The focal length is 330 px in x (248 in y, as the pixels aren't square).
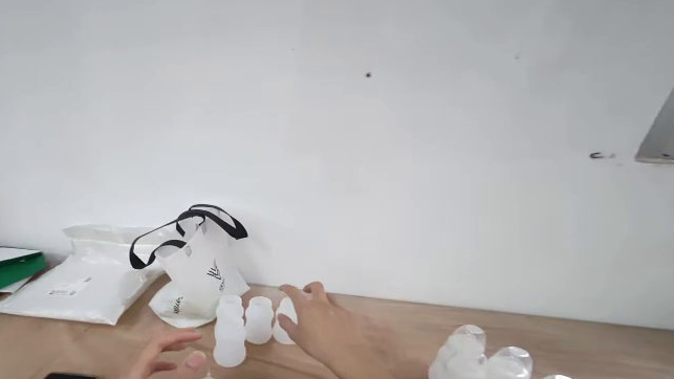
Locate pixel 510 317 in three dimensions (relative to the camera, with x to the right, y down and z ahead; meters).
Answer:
(0.344, 0.355, 0.781)

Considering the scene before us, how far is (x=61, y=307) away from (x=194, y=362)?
0.476m

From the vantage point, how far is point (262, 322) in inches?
21.07

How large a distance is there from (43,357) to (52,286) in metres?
0.214

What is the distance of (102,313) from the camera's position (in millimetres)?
487

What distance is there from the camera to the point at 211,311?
512 millimetres

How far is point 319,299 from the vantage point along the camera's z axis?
0.421 metres

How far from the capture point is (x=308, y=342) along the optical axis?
359 mm

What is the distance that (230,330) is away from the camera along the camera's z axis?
1.557 feet

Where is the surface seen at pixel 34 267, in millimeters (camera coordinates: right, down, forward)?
(-746, 247, 641)

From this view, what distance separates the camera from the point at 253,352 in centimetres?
51.0

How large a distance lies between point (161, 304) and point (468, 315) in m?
0.634

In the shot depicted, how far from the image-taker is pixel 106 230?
27.54 inches

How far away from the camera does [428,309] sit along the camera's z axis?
77.6 centimetres

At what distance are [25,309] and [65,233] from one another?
0.904ft

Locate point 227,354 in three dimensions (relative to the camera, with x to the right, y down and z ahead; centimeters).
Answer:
(-16.3, 34.1, 46.1)
